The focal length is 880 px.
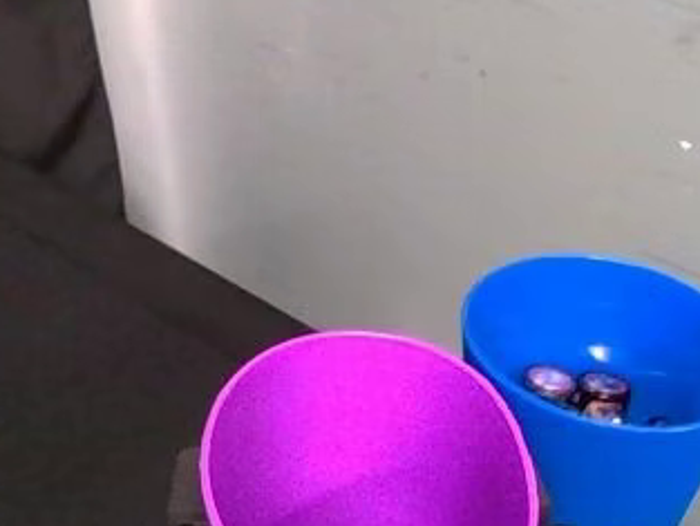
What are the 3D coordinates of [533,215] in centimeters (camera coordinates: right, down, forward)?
(14.1, -3.7, 69.1)

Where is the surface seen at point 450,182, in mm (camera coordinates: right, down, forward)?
(82, -67, 731)

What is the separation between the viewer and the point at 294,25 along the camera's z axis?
0.774m

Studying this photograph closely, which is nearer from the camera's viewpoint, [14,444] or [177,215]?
[14,444]

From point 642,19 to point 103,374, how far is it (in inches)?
15.62

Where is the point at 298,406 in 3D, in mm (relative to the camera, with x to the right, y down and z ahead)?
(-10, 26, 166)

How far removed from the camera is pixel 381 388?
16.7 cm

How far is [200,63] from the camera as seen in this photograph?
88.7 centimetres

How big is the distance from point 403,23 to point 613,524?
55.7cm

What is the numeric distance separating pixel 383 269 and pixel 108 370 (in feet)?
1.401

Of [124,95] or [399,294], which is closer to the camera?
[399,294]

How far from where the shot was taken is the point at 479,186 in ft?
2.342

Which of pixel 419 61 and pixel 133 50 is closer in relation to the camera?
pixel 419 61

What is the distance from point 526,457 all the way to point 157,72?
861 millimetres

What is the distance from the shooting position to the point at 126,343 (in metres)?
0.458

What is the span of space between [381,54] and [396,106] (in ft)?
0.147

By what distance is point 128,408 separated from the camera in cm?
41.9

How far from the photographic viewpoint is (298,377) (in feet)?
0.536

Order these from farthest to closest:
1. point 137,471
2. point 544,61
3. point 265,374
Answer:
point 544,61 > point 137,471 > point 265,374

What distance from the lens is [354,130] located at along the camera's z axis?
2.560ft

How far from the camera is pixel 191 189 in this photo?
997mm

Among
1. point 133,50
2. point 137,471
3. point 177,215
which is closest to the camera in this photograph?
point 137,471

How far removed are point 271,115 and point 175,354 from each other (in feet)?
1.437
